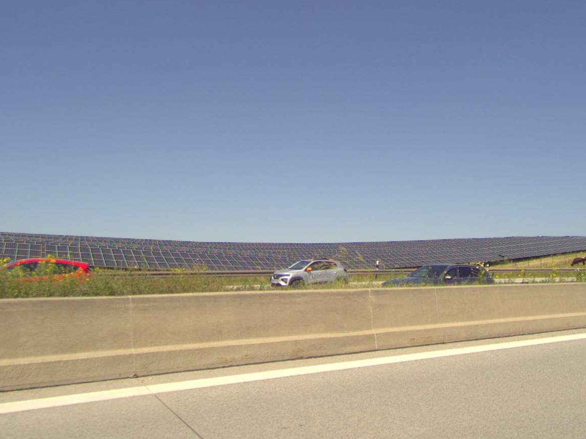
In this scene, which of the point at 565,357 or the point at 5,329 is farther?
the point at 565,357

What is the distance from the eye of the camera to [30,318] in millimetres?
5186

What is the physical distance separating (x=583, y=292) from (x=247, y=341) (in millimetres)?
8136

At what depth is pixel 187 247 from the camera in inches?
2567

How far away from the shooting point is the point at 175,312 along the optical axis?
6.03 m

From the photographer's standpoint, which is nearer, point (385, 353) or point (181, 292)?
point (181, 292)

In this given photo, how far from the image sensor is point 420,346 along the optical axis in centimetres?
757

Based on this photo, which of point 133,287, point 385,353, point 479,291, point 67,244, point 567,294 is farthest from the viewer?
point 67,244

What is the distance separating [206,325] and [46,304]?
1.87 metres

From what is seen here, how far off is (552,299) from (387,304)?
448 centimetres

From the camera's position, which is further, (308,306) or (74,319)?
(308,306)

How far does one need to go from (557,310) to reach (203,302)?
25.0ft

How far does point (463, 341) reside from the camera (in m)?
8.03

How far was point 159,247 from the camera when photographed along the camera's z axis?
5572 cm

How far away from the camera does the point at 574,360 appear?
22.6 feet

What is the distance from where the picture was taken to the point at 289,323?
687 cm

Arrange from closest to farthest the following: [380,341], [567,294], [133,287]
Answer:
[133,287] < [380,341] < [567,294]

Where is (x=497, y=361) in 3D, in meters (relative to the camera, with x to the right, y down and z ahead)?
(2.72, 1.82, 6.62)

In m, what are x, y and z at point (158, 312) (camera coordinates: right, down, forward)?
(-1.63, 1.07, 5.95)

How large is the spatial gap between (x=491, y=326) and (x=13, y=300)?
25.2 feet

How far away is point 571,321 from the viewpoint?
1032 centimetres

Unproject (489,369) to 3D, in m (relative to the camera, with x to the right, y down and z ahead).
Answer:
(2.47, 1.82, 6.26)

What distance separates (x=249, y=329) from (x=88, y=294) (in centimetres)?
206
